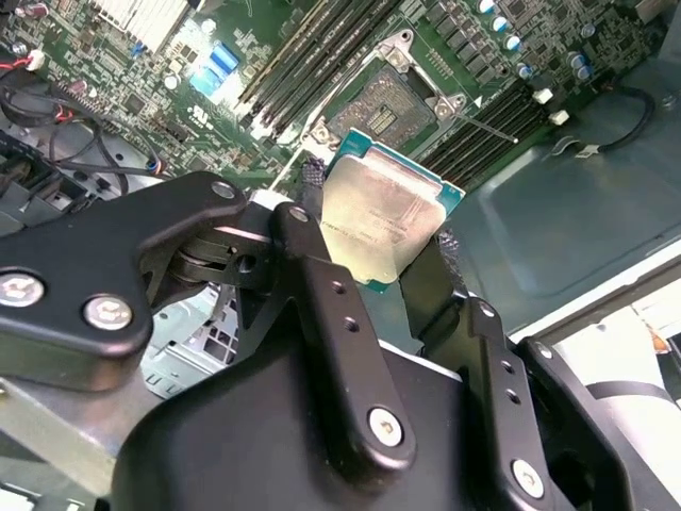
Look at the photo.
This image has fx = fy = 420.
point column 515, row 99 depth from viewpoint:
28.1 centimeters
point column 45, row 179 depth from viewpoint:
26.4 centimeters
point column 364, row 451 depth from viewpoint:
5.8 centimeters
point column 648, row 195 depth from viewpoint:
20.9 centimeters
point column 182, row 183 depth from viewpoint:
9.8 centimeters
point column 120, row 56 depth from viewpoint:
27.6 centimeters
